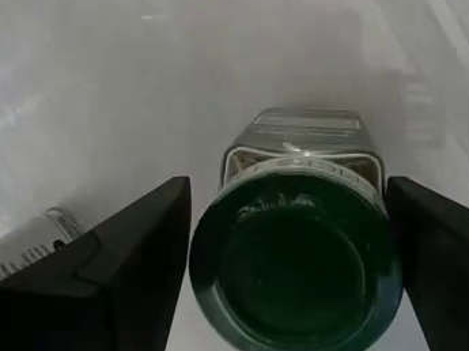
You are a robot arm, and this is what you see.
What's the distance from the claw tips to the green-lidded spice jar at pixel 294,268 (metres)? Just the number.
0.024
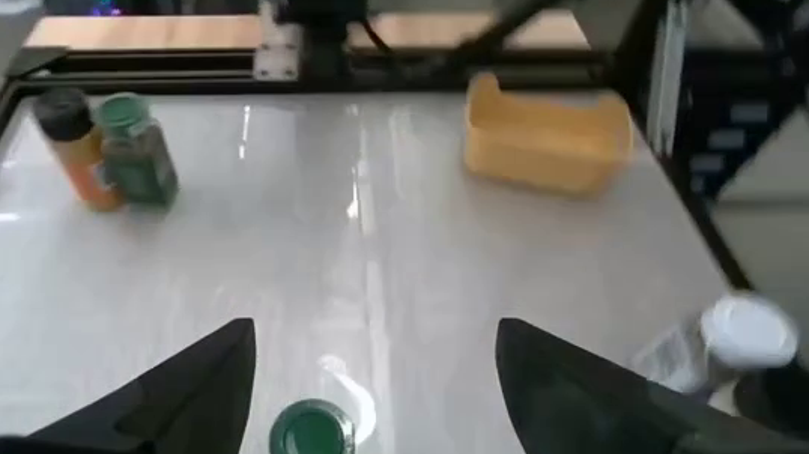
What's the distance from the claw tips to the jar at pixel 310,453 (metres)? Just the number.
0.155
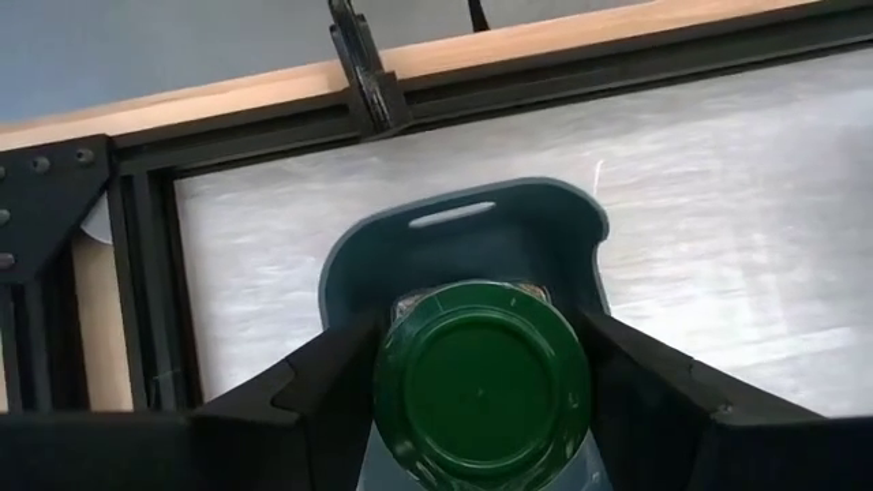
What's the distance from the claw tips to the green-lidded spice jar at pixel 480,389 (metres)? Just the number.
0.029
